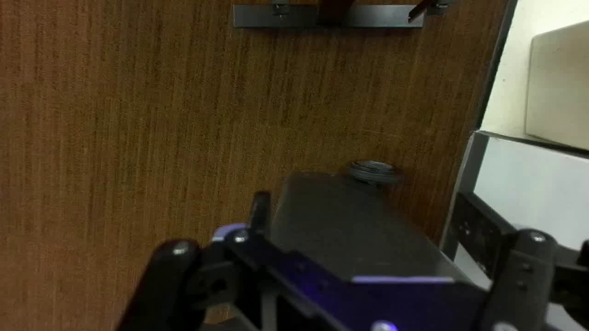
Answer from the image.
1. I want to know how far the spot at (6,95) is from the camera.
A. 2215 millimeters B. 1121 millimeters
B. 1121 millimeters
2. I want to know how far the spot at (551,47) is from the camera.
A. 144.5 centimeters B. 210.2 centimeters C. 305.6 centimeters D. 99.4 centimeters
D. 99.4 centimeters
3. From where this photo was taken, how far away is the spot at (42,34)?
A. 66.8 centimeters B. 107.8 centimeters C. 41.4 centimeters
B. 107.8 centimeters
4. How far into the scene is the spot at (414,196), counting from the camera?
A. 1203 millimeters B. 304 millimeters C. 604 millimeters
A. 1203 millimeters
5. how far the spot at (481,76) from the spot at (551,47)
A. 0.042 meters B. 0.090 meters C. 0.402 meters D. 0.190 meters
D. 0.190 meters
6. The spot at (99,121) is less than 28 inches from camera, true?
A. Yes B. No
B. No
